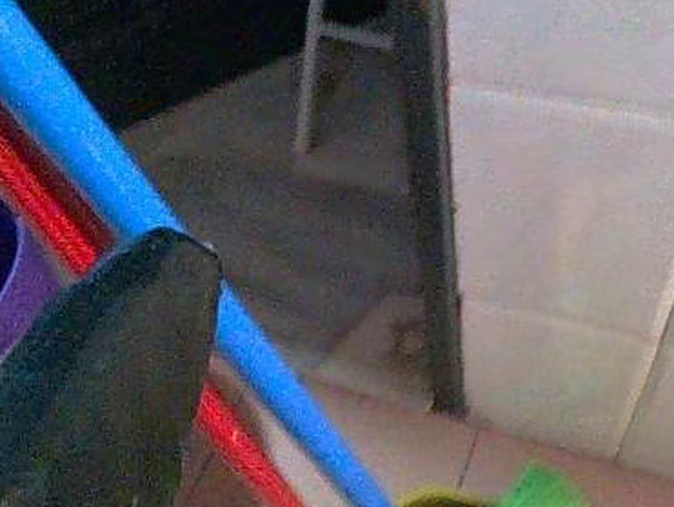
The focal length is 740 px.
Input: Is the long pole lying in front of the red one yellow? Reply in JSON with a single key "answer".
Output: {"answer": "no"}
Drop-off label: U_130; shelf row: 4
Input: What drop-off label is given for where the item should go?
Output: The drop-off label is U_130.
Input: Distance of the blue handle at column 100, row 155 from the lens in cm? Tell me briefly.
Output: That's 23.8 centimeters.
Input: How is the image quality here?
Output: The picture is grainy and rather blurry, with dark areas in the background.
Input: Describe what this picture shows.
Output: A blue pole and a red pole slant across a tiled area beside a pale tiled wall and a dark doorway, with a dark gripper-like shape at the lower left and part of a purple object at the left edge.
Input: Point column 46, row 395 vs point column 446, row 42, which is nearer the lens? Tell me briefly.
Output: Going with point column 46, row 395.
